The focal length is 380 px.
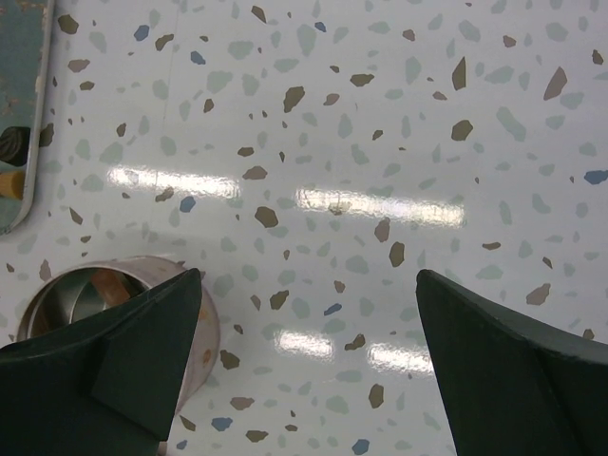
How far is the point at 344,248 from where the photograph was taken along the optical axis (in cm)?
31.0

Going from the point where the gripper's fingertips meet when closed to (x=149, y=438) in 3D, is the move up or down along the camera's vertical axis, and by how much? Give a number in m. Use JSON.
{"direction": "down", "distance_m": 0.039}

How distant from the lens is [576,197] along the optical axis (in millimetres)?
291

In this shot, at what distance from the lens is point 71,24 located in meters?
0.331

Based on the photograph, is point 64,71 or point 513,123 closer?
point 513,123

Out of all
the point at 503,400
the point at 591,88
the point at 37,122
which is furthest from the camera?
the point at 37,122

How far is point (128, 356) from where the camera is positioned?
91 millimetres

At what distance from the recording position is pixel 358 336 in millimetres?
310

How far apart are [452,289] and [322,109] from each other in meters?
0.231

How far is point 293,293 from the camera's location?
0.315 m

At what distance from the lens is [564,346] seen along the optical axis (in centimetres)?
7.2

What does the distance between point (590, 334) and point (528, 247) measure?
0.084 m

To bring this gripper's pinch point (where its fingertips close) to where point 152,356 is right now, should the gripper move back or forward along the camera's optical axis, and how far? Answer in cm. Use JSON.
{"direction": "back", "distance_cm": 4.6}

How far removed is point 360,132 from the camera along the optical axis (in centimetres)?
30.7

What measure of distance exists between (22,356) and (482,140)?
314 mm

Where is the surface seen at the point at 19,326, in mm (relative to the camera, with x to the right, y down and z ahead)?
(-214, 68, 270)

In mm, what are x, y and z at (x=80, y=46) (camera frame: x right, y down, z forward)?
(-207, -168, 331)

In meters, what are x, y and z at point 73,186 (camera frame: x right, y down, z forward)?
(-0.215, -0.043, 0.333)

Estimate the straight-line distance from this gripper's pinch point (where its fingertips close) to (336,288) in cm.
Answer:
16.5

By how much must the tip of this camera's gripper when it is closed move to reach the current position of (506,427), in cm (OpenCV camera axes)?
(4.4, 2.5, -6.8)

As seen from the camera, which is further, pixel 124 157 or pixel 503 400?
pixel 124 157

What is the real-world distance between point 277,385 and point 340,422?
0.200ft

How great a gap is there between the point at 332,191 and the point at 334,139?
43 millimetres

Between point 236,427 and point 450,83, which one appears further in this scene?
point 236,427

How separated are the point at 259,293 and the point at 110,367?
9.30 inches

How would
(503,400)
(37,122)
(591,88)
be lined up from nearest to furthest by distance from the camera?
1. (503,400)
2. (591,88)
3. (37,122)

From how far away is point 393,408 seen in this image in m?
0.307
